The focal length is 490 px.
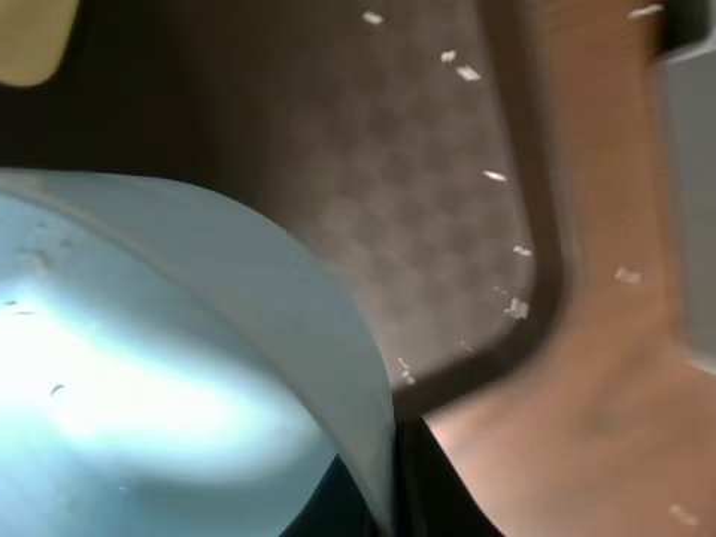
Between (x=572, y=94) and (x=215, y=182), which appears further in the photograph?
(x=572, y=94)

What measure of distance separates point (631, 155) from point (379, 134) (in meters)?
0.12

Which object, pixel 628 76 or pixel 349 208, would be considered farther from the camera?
pixel 628 76

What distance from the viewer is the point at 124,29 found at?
152 mm

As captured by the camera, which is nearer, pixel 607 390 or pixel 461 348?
pixel 461 348

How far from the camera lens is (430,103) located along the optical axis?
0.18 meters

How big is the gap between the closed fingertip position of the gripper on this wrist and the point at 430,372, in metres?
0.12

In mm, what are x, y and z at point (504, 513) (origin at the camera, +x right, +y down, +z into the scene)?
(74, 124, 239)

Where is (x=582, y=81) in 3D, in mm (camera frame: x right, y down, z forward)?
(95, -79, 198)

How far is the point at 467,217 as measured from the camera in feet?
0.64

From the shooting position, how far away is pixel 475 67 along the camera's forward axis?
18.3 cm

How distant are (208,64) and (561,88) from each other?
0.14 metres

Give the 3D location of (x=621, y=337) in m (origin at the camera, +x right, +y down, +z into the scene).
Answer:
(0.131, 0.035, 0.234)

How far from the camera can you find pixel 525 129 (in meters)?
0.19

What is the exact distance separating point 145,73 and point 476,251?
0.447 feet

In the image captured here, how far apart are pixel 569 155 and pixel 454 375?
0.11 m

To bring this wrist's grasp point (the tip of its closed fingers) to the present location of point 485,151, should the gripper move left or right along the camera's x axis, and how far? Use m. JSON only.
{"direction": "right", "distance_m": 0.047}

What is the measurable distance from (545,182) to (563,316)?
2.53 inches

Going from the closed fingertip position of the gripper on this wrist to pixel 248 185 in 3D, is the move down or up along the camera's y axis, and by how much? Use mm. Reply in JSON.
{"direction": "up", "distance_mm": 63}

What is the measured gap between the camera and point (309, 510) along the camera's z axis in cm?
6.0

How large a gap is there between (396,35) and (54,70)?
0.361ft

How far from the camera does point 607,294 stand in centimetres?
22.5

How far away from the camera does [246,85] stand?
0.16m

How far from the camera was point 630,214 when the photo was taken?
21.9 centimetres

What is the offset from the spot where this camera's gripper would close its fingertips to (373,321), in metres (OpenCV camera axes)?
(0.002, -0.012, 0.101)

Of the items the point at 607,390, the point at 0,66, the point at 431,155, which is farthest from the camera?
the point at 607,390

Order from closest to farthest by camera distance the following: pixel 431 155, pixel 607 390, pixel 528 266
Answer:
1. pixel 431 155
2. pixel 528 266
3. pixel 607 390
